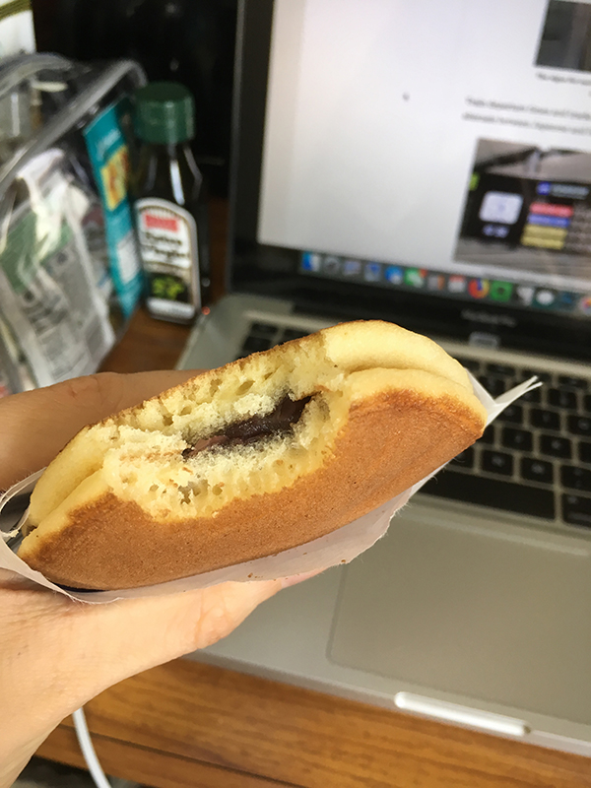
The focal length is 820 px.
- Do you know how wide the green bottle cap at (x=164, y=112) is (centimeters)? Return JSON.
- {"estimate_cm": 2.8}
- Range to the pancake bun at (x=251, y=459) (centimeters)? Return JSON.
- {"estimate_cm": 19.1}
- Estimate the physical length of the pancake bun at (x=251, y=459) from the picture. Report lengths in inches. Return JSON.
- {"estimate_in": 4.4}
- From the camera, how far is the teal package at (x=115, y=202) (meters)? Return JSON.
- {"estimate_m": 0.358}
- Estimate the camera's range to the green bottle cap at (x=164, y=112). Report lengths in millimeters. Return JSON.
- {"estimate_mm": 321}
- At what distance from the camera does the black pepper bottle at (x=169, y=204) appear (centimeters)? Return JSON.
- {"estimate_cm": 34.8}
